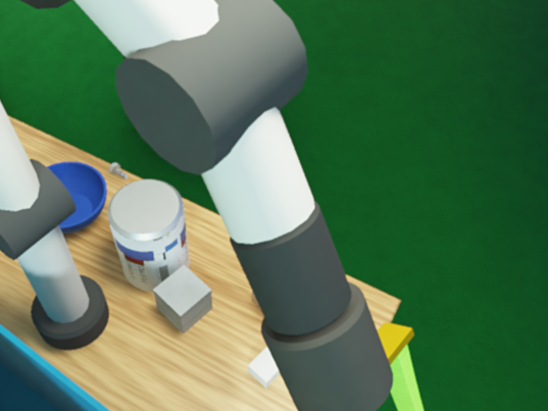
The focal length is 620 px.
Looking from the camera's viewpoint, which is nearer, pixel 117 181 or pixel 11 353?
pixel 11 353

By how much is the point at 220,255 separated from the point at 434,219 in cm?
96.4

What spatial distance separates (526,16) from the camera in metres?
2.064

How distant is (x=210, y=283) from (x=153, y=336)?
0.279 ft

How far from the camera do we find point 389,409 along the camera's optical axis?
4.133ft

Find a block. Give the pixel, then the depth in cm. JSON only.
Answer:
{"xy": [263, 368], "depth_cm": 61.0}

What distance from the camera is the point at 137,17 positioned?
0.235 m

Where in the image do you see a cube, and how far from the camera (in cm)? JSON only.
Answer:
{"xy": [183, 299], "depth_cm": 62.1}

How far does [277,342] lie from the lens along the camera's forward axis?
30.1 centimetres

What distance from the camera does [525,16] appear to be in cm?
206.4

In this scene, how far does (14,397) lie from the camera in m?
0.593

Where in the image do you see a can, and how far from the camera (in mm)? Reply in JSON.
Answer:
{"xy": [149, 232], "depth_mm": 586}

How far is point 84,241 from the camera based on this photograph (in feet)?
2.314

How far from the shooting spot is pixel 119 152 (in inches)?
64.24

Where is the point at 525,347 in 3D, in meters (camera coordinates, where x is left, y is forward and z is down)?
(-0.547, 1.357, 0.309)

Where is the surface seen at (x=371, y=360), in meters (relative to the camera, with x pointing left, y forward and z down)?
(-0.048, 0.306, 0.077)

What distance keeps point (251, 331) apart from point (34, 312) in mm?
220

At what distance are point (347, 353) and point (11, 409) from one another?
426 mm
